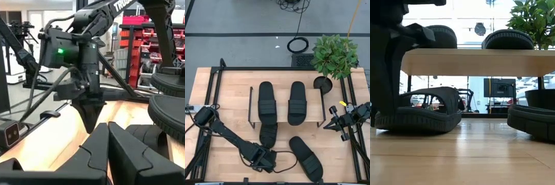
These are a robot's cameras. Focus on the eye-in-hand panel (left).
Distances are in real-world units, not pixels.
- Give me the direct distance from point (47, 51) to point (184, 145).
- Close to 29.5 cm.
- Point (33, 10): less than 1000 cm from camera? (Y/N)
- Y
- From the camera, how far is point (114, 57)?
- It's roughly 270.1 cm from the lens.
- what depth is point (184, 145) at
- Depth: 17.9 cm.
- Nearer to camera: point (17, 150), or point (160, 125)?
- That's point (160, 125).
